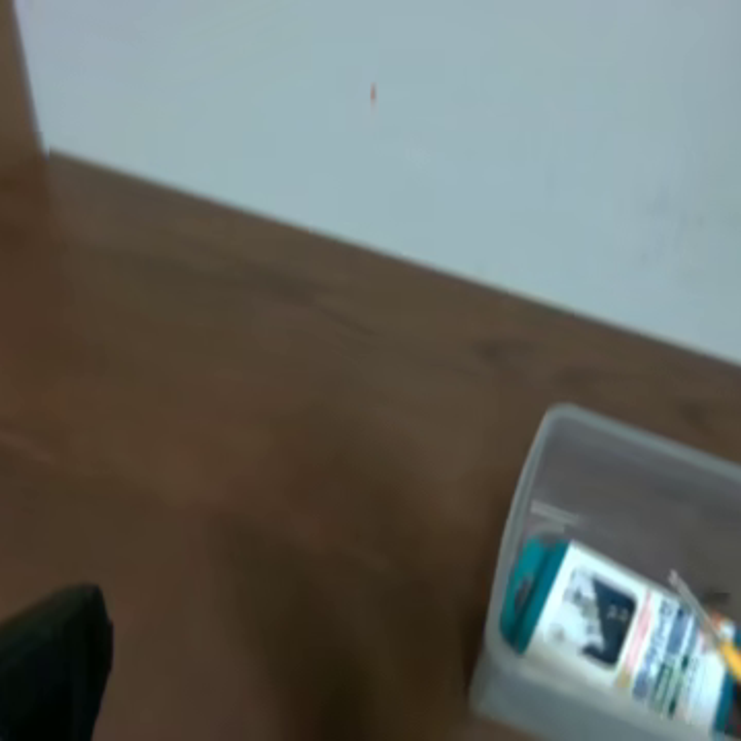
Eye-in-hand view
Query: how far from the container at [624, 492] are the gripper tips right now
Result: 39.8 centimeters.
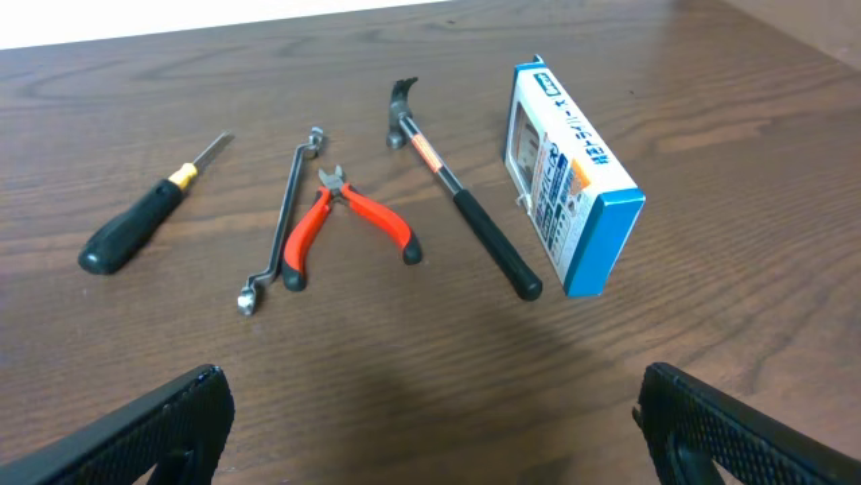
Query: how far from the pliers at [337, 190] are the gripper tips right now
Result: 22.5 centimeters.
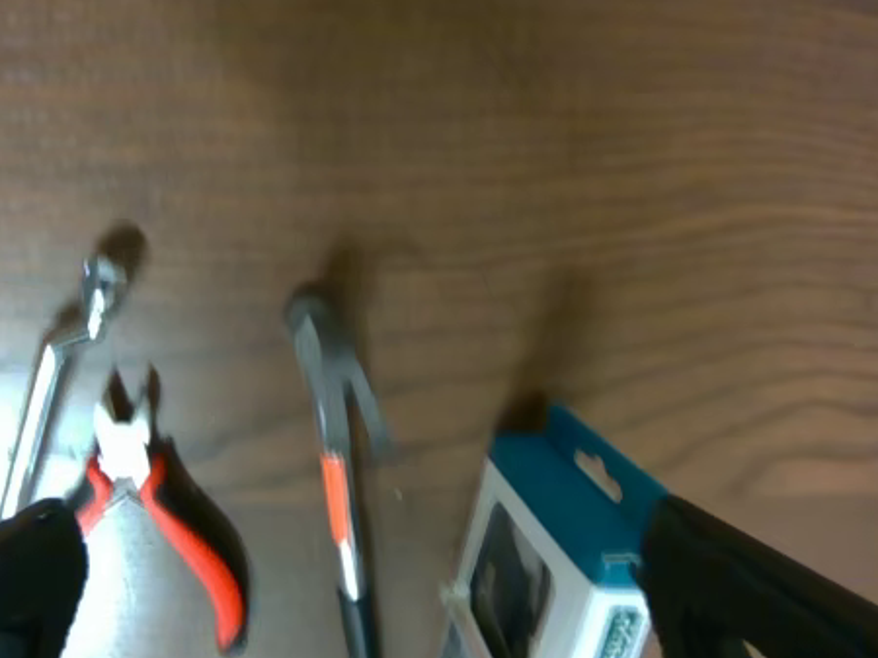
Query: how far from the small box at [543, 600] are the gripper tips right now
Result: 11.7 centimeters.
